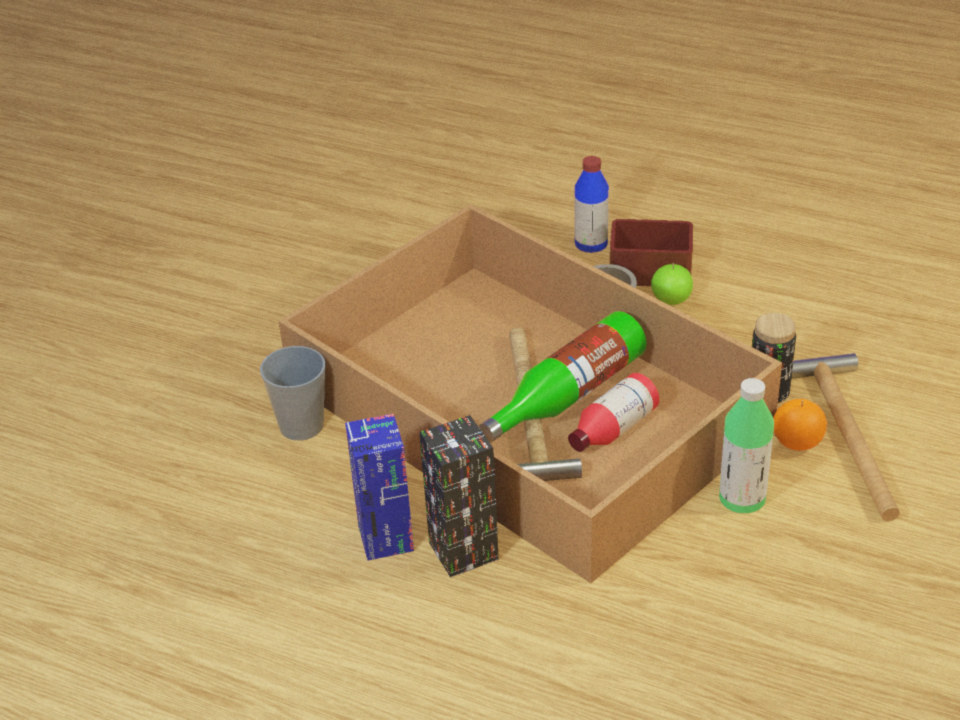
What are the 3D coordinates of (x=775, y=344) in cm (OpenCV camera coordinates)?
(41.5, -2.2, 217.2)

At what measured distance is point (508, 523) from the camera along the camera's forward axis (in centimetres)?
206.6

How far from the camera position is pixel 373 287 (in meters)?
2.360

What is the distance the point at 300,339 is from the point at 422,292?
293mm

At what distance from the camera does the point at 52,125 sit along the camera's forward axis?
294.1 cm

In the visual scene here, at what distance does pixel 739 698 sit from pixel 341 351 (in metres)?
0.850

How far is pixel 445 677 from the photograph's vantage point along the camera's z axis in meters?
1.885

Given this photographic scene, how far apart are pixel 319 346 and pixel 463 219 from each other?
38.2 centimetres

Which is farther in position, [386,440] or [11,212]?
[11,212]

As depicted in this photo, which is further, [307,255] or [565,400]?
[307,255]

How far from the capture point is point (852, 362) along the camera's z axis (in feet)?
7.471

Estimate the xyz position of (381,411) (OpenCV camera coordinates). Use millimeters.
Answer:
(-138, 72, 2162)

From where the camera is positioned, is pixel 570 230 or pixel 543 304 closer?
pixel 543 304

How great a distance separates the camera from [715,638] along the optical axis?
1.915m

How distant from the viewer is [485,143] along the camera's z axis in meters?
2.829

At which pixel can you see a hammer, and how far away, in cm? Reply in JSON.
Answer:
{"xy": [535, 425], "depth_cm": 218.8}

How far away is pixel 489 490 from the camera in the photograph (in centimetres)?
194.4

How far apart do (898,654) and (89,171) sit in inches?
66.24

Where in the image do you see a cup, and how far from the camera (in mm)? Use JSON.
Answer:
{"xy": [296, 390], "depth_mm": 2149}
